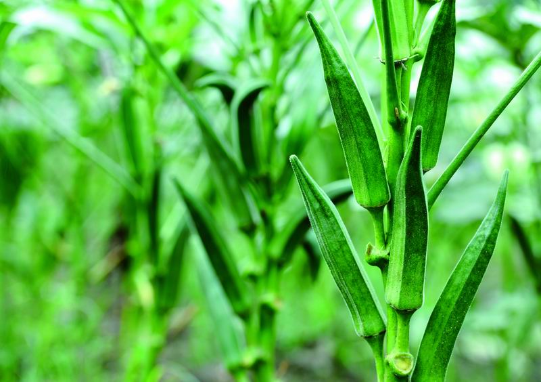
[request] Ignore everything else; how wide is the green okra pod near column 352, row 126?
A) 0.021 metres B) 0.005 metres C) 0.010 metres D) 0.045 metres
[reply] A) 0.021 metres
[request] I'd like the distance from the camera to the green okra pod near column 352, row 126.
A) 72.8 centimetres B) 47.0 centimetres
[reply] B) 47.0 centimetres
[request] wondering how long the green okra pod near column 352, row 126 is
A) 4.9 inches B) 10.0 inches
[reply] A) 4.9 inches
